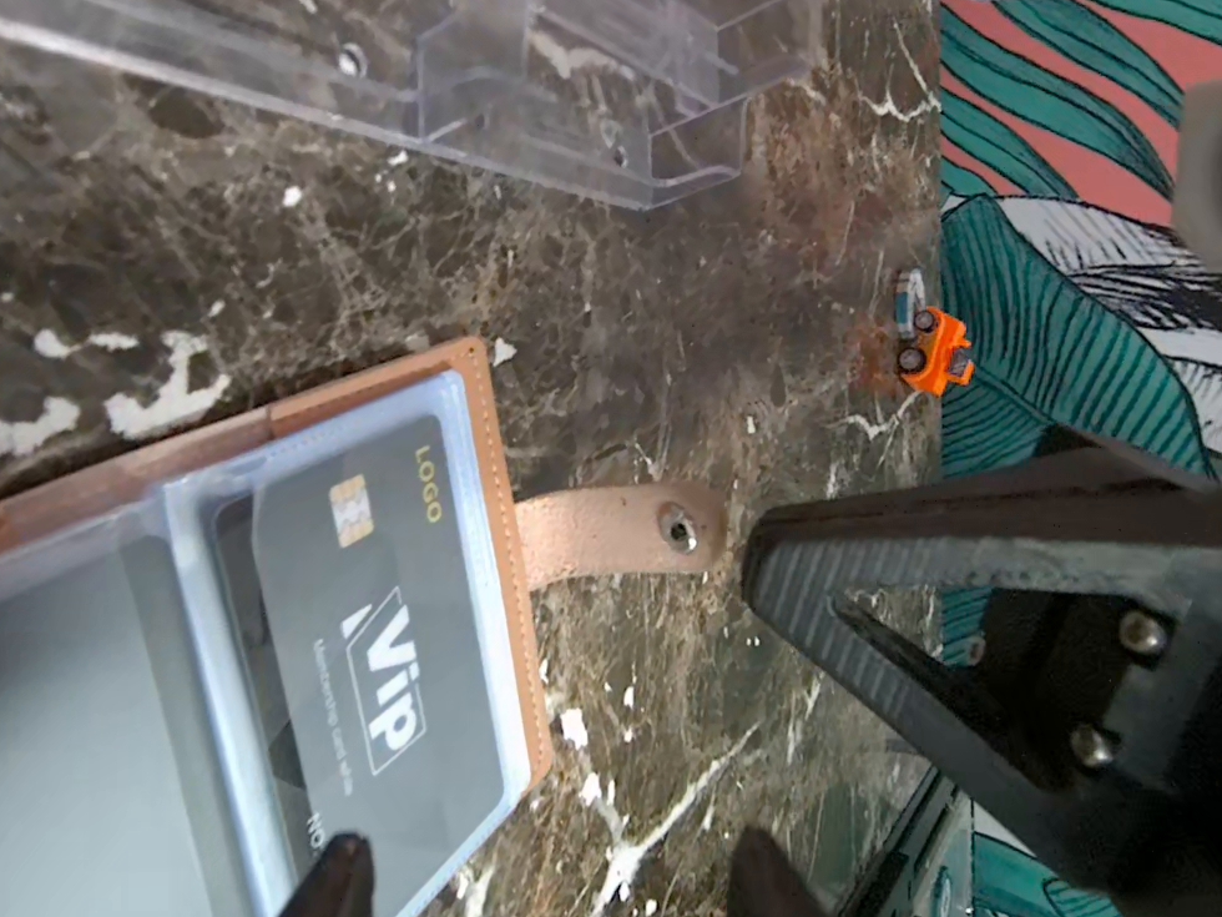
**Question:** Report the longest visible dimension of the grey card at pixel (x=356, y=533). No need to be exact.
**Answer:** approximately 8cm

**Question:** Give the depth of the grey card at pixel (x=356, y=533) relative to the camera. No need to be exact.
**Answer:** approximately 16cm

